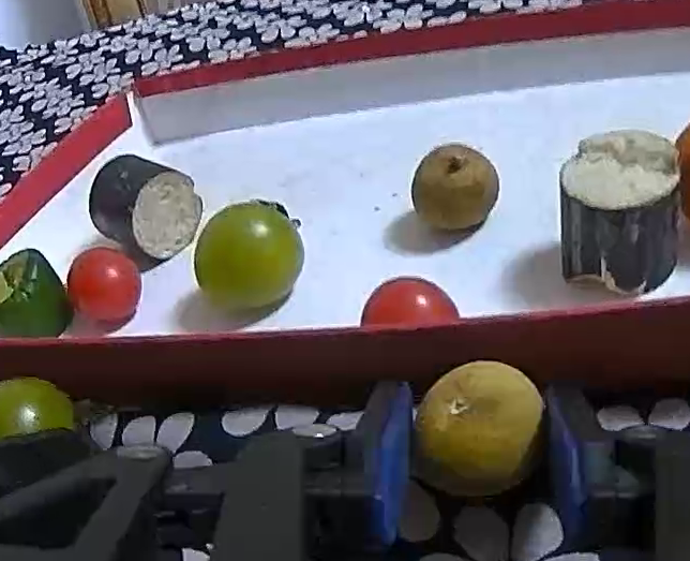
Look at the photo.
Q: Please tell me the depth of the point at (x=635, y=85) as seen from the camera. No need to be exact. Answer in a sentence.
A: In camera coordinates, the point at (x=635, y=85) has a depth of 31 cm.
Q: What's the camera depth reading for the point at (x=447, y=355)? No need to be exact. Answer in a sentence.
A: The point at (x=447, y=355) appears at a camera distance of 18 cm.
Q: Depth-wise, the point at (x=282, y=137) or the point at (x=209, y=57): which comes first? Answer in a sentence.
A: Comparing the point at (x=282, y=137) and the point at (x=209, y=57), the smaller distance from the camera belongs to the point at (x=282, y=137).
